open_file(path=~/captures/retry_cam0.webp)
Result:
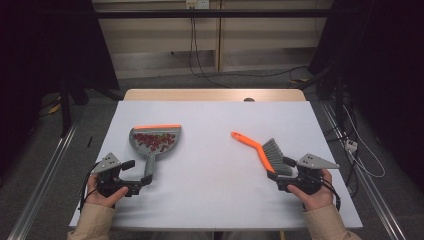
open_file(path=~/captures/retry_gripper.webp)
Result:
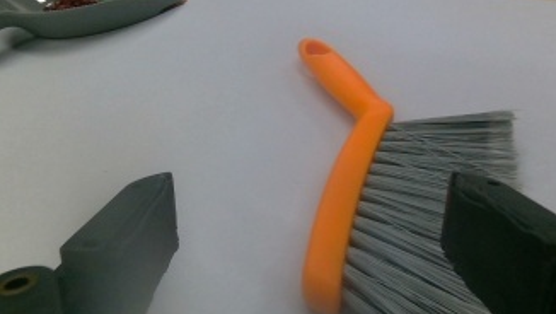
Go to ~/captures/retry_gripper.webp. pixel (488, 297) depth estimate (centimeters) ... 7.6
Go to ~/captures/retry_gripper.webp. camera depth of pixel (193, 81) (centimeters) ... 27.6
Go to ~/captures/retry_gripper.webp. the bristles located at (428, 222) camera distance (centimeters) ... 14.1
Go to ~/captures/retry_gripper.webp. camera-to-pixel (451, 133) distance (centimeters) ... 17.8
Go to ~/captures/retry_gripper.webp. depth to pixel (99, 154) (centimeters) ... 22.3
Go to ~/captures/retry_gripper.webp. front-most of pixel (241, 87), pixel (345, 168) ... pixel (345, 168)
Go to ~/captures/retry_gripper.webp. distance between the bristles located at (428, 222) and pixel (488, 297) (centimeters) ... 6.7
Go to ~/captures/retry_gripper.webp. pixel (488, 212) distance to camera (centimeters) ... 7.6
